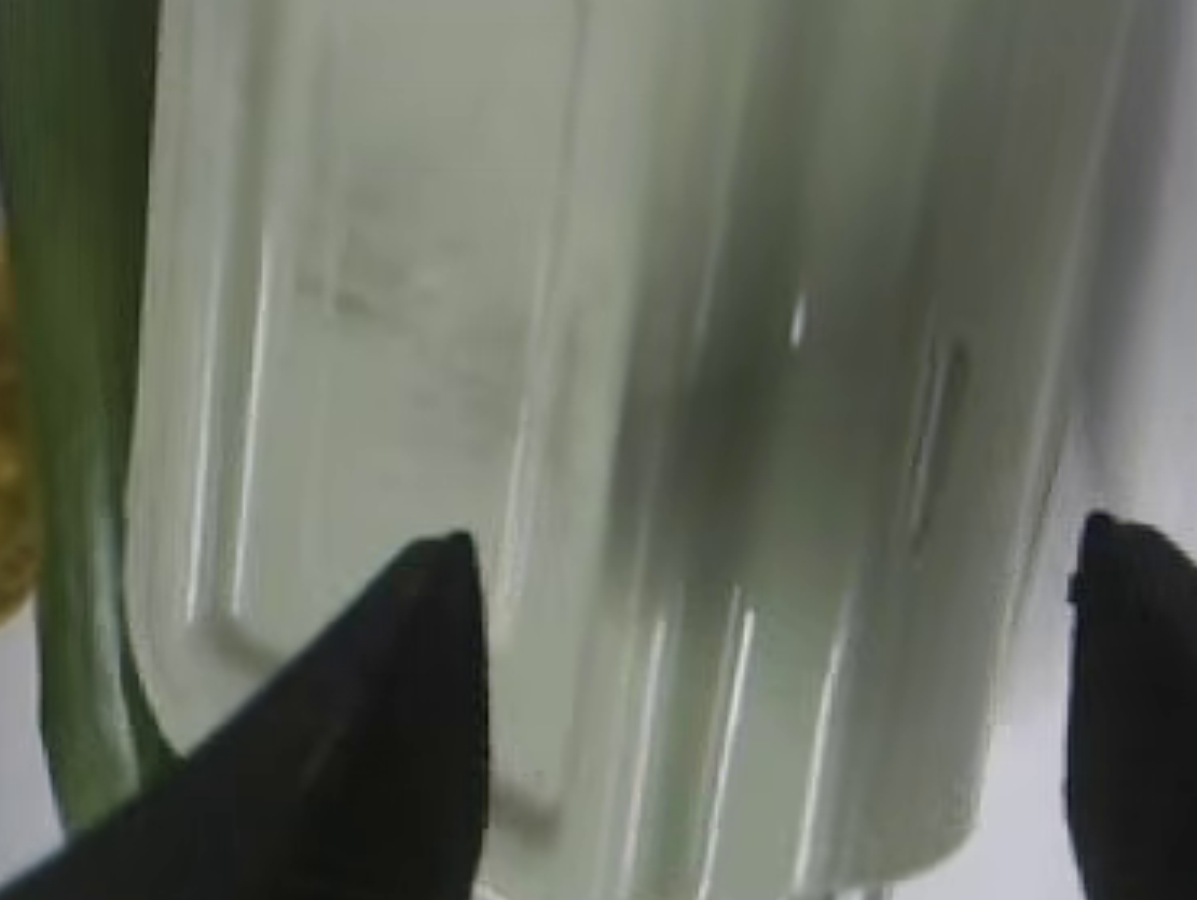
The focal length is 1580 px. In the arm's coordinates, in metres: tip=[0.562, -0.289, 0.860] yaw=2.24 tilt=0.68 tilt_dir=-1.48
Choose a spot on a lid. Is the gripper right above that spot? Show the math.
Lid: pixel (590, 169)
Where the gripper would land: (908, 576)
Offset right in the picture ≈ -0.027 m
Offset up in the picture ≈ 0.035 m
Picture right, in the arm's axes = (cos(yaw), sin(yaw)) = (cos(2.24), sin(2.24)) = (-0.620, 0.784)
Picture up, in the arm's axes = (-sin(yaw), cos(yaw)) = (-0.784, -0.620)
Move = offset right × picture right + offset up × picture up = -0.027 × (-0.620, 0.784) + 0.035 × (-0.784, -0.620) = (-0.011, -0.043) m
New position = tip + move = (0.562, -0.289) + (-0.011, -0.043) = (0.551, -0.332) m
Length of the move = √((-0.011)² + (-0.043)²) = 0.044 m
Lined up (within 0.02 m)? 0.044 ≥ 0.02, so no
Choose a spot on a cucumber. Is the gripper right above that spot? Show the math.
Cucumber: pixel (72, 234)
Where the gripper would land: (908, 576)
Offset right in the picture ≈ -0.141 m
Offset up in the picture ≈ 0.027 m
Picture right, in the arm's axes = (cos(yaw), sin(yaw)) = (cos(2.24), sin(2.24)) = (-0.620, 0.784)
Picture up, in the arm's axes = (-sin(yaw), cos(yaw)) = (-0.784, -0.620)
Move = offset right × picture right + offset up × picture up = -0.141 × (-0.620, 0.784) + 0.027 × (-0.784, -0.620) = (0.066, -0.127) m
New position = tip + move = (0.562, -0.289) + (0.066, -0.127) = (0.628, -0.416) m
Length of the move = √(0.066² + (-0.127)²) = 0.143 m
Lined up (within 0.02 m)? 0.143 ≥ 0.02, so no
